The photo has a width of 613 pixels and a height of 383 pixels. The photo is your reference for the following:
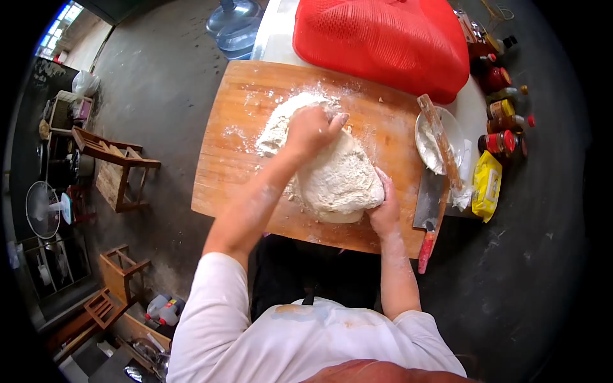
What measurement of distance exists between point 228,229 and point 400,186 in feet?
1.282

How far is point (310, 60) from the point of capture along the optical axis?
0.415 metres

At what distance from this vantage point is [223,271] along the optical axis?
0.240m

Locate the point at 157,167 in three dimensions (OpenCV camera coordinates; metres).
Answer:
(-0.877, -0.150, 0.972)

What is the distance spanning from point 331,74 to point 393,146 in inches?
9.22

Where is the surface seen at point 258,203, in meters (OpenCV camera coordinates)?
(-0.063, 0.017, 0.292)

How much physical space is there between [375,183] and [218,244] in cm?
29.8

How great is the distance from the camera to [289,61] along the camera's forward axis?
1.413 ft

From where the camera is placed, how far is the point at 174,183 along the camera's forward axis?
1.003 m

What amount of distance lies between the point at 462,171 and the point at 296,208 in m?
0.491

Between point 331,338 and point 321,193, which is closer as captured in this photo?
point 331,338

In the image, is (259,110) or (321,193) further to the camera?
(259,110)

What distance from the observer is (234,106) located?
42.6 centimetres

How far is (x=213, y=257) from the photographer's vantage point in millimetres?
256

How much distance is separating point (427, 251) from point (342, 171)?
1.104 ft

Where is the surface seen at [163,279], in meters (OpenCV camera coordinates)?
(-0.965, 0.619, 1.031)

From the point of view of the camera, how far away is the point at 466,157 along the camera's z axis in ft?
1.387

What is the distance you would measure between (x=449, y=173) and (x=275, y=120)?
1.369 ft

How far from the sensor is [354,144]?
0.366 metres

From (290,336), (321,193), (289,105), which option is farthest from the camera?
(289,105)

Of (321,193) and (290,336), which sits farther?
(321,193)

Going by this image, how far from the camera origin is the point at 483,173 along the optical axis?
41.1 cm

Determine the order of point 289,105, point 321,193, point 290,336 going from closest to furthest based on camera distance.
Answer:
point 290,336 → point 321,193 → point 289,105
